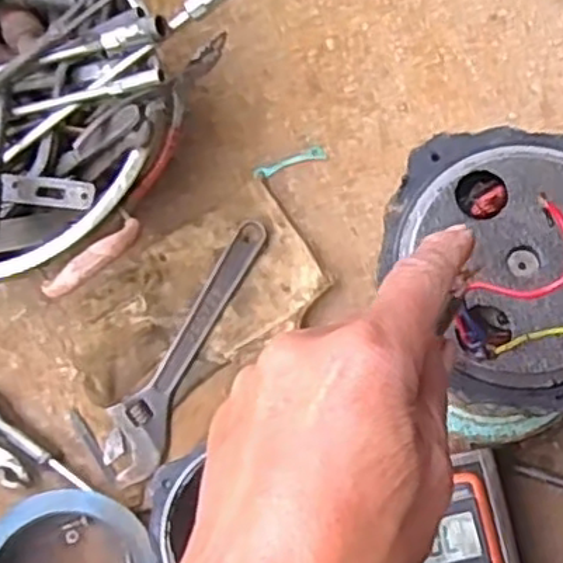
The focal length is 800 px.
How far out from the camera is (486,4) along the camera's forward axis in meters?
0.777

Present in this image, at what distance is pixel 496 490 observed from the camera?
60.9 centimetres

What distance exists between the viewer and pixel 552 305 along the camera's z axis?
38.1 cm

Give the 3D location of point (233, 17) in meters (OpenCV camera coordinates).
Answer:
(-0.045, -0.268, 0.825)

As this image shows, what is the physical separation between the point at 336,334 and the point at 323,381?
0.054ft

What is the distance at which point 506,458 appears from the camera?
66.5 cm

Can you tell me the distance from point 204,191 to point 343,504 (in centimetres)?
57.2

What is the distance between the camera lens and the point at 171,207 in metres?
0.775

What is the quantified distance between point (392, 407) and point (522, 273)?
18.4 cm

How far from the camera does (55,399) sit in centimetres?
75.6

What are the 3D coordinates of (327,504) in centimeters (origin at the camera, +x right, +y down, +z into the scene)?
(1.4, 6.4, 23.0)

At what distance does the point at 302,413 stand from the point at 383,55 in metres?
0.605

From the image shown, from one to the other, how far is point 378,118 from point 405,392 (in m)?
0.558

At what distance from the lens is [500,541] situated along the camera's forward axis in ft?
1.992

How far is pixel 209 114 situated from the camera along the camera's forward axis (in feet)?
2.629

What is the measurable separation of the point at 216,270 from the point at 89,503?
22.3 cm

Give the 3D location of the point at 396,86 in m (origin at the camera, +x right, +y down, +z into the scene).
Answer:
(0.114, -0.190, 0.772)

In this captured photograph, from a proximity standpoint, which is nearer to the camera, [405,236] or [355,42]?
[405,236]

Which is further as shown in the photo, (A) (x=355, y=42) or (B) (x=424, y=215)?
(A) (x=355, y=42)

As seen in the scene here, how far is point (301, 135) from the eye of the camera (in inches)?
30.58
